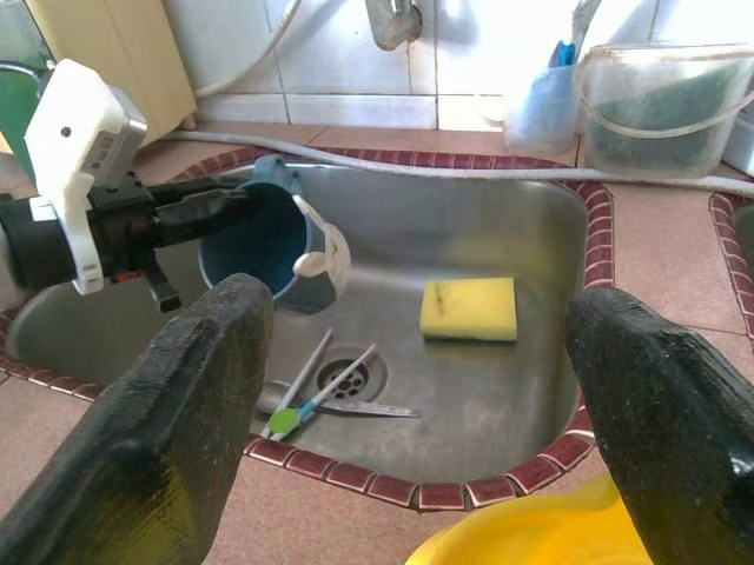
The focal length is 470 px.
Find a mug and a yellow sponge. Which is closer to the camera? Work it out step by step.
Mug: at (310, 264), depth ≈ 27.2 cm
Yellow sponge: at (462, 308), depth ≈ 48.2 cm
Depths: 27.2 < 48.2
Closer to the camera: mug
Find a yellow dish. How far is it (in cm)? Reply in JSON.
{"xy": [582, 526], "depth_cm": 8.2}
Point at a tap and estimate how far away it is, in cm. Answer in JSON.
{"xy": [394, 18], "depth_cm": 41.7}
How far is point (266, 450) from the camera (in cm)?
22.2
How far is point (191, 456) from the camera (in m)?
0.06
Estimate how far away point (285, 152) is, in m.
0.53
